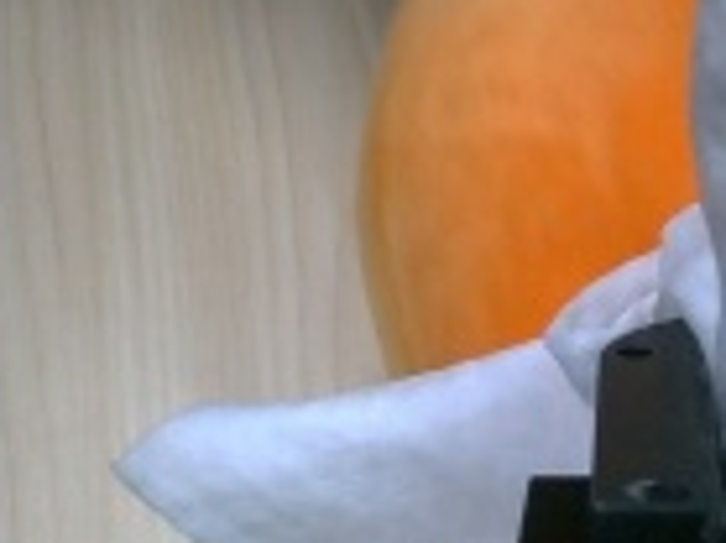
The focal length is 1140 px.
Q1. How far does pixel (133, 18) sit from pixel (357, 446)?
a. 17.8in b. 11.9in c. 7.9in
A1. c.

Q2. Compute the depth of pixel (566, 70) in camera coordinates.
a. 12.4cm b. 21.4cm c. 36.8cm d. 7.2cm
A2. a.

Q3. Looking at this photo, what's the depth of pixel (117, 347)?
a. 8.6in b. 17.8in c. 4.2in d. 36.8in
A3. a.

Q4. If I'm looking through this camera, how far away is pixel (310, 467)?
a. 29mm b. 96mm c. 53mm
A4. b.

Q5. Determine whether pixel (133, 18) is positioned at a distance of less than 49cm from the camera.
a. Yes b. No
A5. a.

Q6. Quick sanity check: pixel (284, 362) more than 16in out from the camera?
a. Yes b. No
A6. b.

